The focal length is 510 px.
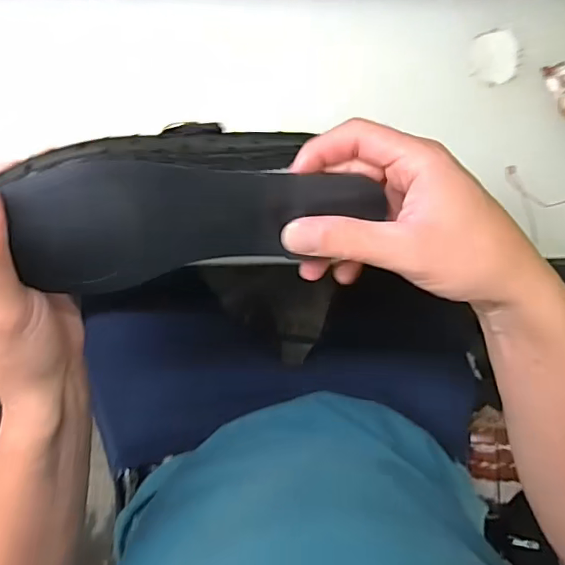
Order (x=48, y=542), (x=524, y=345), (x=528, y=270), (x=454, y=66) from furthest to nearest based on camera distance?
(x=454, y=66) → (x=48, y=542) → (x=524, y=345) → (x=528, y=270)

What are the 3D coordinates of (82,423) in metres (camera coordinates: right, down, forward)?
(-0.130, 0.087, 0.347)

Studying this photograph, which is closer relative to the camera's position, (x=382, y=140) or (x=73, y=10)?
(x=382, y=140)

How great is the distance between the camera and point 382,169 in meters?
0.296

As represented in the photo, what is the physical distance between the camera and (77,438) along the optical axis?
0.346 metres

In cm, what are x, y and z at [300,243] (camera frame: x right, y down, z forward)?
(1.0, -2.4, 27.9)

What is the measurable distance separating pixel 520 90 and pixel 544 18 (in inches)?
2.72

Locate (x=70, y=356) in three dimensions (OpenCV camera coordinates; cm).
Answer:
(-13.1, 4.2, 32.2)

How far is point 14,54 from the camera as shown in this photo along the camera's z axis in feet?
1.435

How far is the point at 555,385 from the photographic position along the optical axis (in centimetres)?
31.2

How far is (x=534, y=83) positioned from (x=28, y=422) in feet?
1.459

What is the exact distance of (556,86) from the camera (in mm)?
402

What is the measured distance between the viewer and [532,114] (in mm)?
411

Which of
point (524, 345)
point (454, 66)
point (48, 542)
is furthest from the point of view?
point (454, 66)

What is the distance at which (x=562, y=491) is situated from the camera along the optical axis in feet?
1.139

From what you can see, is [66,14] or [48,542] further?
[66,14]

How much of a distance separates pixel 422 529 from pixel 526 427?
0.091 meters

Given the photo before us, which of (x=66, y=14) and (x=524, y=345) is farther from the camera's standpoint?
(x=66, y=14)

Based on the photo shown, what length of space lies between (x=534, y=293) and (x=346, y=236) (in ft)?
0.343

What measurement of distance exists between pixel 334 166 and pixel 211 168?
0.074 m

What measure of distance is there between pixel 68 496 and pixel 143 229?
0.192m

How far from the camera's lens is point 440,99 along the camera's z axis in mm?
412

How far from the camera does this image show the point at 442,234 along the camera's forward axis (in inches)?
10.79
